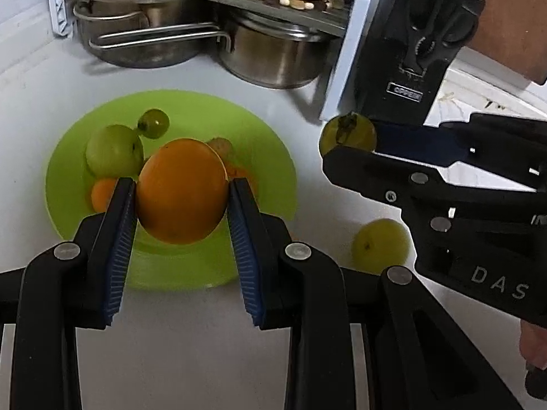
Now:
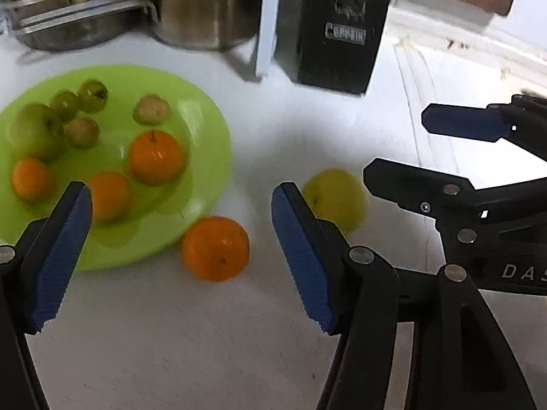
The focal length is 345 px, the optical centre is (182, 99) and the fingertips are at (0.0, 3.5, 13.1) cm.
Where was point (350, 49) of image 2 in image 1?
[406, 104]
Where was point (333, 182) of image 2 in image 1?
[383, 230]
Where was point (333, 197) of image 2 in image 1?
[381, 244]
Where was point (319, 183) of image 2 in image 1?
[371, 231]
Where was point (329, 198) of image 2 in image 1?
[378, 245]
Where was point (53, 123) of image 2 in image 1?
[136, 146]
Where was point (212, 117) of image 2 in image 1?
[279, 155]
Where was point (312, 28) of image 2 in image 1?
[376, 82]
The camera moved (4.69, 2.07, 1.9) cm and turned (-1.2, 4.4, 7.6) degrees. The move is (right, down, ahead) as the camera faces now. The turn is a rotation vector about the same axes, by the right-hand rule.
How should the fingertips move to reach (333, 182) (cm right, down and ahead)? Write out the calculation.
In image 1: (383, 230)
Lens distortion: too large to triangulate
Depth by eye ≈ 20.9 cm
Right of the camera ≈ 10.1 cm
Down from the camera ≈ 5.5 cm
Offset = (right, down, depth) - fingertips = (10.1, 5.5, 20.9) - (0.0, 3.5, 13.1) = (10.1, 2.0, 7.8) cm
Between the fingers? no
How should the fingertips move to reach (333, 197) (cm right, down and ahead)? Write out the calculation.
In image 1: (381, 244)
Lens distortion: too large to triangulate
Depth by eye ≈ 20.2 cm
Right of the camera ≈ 9.8 cm
Down from the camera ≈ 6.4 cm
Offset = (right, down, depth) - fingertips = (9.8, 6.4, 20.2) - (0.0, 3.5, 13.1) = (9.8, 2.9, 7.1) cm
Between the fingers? no
